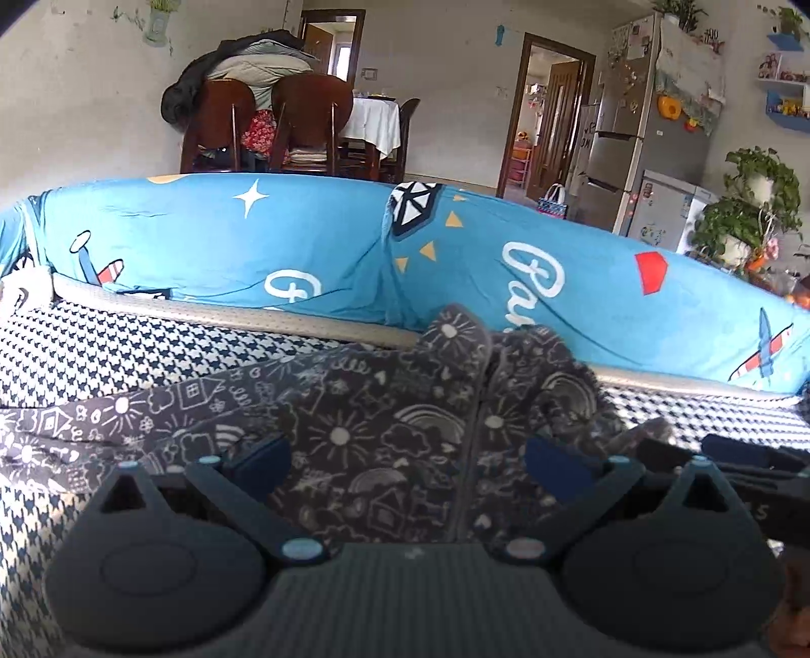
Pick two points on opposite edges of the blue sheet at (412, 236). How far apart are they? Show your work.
Physical size ≈ 17.9 cm
Opposite edges: (399, 326), (421, 183)
Size in the image = √((421 − 399)² + (326 − 183)²) = 145 px
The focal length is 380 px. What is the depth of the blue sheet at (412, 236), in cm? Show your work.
Depth = focal length × physical size ÷ size in the image = 380 × 17.9 ÷ 145 = 46.9 cm
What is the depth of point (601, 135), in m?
2.111
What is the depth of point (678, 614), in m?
0.036
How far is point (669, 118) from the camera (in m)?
1.555
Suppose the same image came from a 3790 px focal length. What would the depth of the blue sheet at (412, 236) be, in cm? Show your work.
Depth = focal length × physical size ÷ size in the image = 3790 × 17.9 ÷ 145 = 467.9 cm
